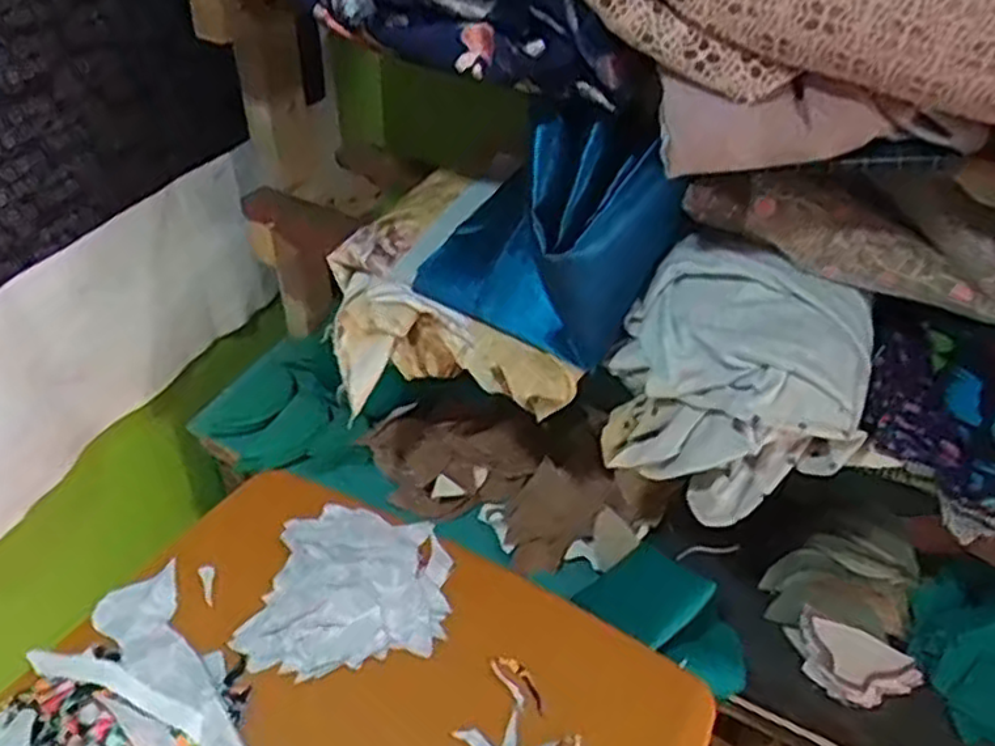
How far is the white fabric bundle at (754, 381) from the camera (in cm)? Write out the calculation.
Opposite edges: (729, 240), (729, 526)
Physical size ≈ 22.9 cm
Size in the image = 526 − 240 = 286 px
Focal length ≈ 850 px
Distance = focal length × physical size / size in the image = 850 × 22.9 / 286 = 68.1 cm
